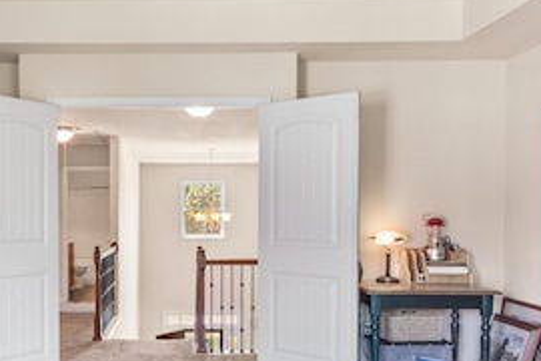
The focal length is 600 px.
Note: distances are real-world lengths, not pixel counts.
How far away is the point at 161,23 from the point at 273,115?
39.3 inches

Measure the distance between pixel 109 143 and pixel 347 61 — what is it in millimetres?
5246

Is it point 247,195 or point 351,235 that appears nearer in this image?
point 351,235

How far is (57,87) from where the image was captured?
421 cm

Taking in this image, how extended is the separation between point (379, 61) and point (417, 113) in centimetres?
49

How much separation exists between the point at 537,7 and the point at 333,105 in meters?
1.23

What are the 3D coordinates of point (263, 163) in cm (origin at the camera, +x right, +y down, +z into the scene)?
(-7, -12, 436)

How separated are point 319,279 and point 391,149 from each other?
4.26 ft

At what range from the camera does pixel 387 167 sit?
4.84m

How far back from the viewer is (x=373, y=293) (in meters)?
4.15

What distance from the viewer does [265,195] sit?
434 centimetres

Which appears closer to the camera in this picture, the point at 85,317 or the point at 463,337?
the point at 463,337

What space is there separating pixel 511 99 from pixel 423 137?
664mm

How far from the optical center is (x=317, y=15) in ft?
13.7

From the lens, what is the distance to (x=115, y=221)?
855 cm

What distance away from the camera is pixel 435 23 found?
427cm

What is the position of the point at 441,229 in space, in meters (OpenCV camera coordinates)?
(1.26, 0.38, 4.84)

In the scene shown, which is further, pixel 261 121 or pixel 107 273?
pixel 107 273

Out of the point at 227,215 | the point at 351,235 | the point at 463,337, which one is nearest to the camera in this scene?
the point at 351,235

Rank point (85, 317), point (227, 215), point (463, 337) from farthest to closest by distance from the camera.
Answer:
point (227, 215) → point (85, 317) → point (463, 337)

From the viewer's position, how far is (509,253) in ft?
15.7

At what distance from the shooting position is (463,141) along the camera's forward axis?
193 inches

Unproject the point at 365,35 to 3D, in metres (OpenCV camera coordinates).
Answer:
(0.60, -0.96, 4.22)
